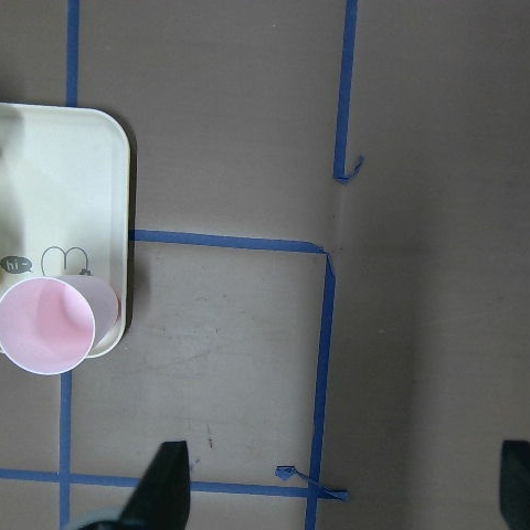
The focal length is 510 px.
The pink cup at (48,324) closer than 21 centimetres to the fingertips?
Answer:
nope
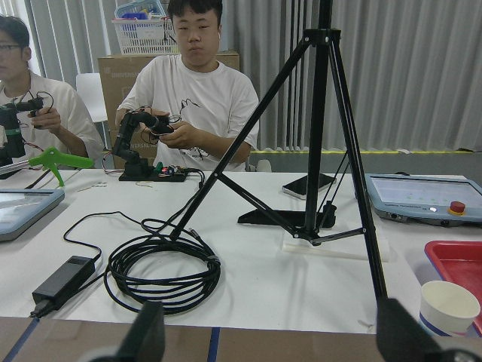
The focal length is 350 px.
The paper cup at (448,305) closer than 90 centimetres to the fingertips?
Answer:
yep
